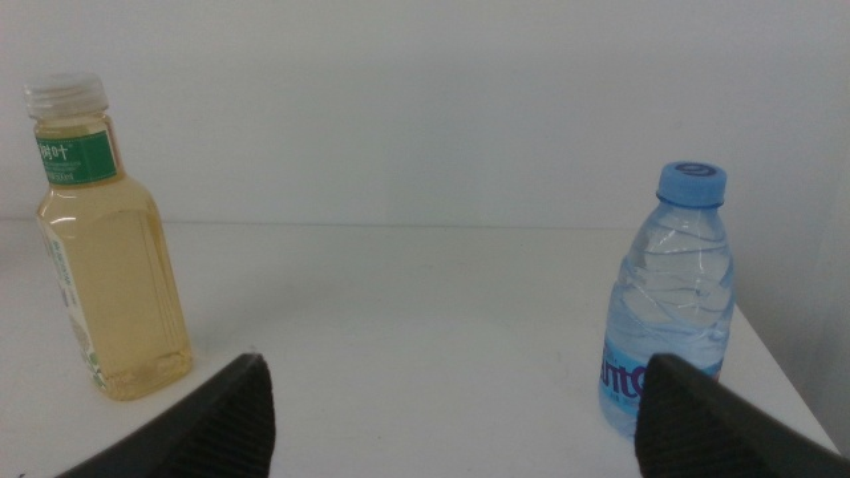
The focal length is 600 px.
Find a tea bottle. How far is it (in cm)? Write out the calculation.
Position in the image: (106, 252)
Opposite edges: (51, 78), (156, 391)
Size in pixels = sqrt((156 - 51)^2 + (391 - 78)^2) = 330 px
True size ≈ 20.8 cm
Depth = focal length * true size / size in pixels = 600 * 20.8 / 330 = 37.8 cm
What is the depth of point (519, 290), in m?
0.52
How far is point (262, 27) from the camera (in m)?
0.58
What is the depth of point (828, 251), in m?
0.61
